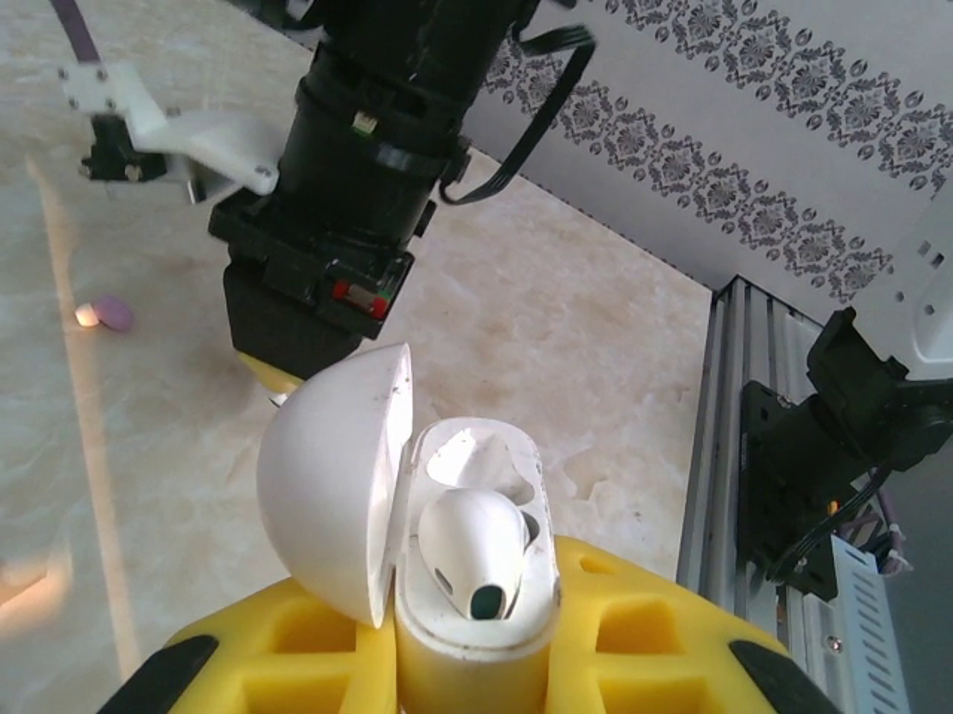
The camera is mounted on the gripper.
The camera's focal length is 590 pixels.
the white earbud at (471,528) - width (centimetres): 1.2
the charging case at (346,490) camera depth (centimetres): 6.2
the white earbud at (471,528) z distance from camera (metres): 0.067
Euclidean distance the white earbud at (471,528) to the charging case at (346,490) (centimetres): 1.5
